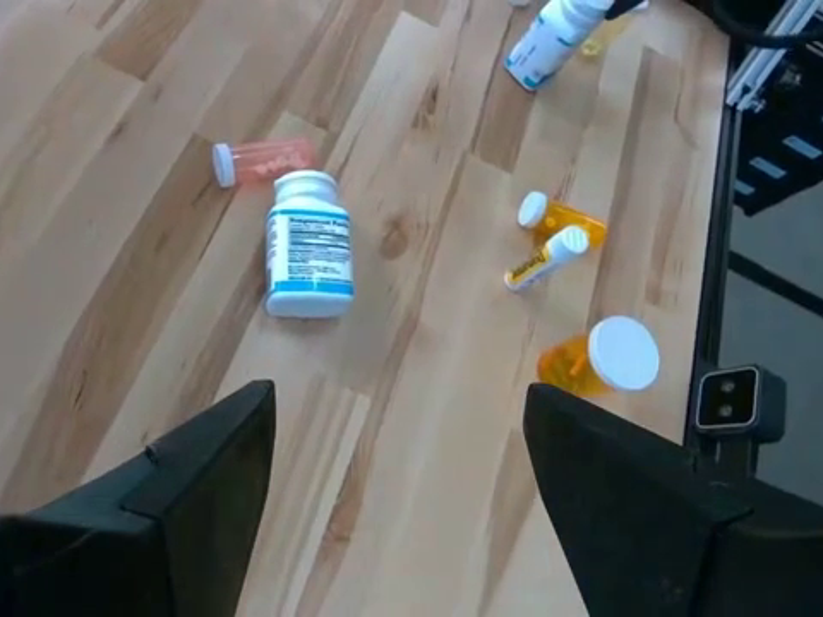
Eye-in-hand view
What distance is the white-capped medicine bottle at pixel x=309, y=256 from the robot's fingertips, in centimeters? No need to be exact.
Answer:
22cm.
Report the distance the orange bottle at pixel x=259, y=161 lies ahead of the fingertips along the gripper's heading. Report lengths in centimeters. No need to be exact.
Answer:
28cm.
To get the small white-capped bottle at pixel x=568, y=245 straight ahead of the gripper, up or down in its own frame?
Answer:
Down.
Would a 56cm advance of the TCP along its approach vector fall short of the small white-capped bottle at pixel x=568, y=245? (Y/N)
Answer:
N.
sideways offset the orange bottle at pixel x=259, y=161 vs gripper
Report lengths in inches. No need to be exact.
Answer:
Left 3in.
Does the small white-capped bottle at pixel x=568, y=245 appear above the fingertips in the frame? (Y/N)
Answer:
Y.
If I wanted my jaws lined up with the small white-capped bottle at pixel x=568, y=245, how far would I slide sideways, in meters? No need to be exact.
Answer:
Right 0.11m.
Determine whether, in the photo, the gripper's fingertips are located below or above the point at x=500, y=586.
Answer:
Above.
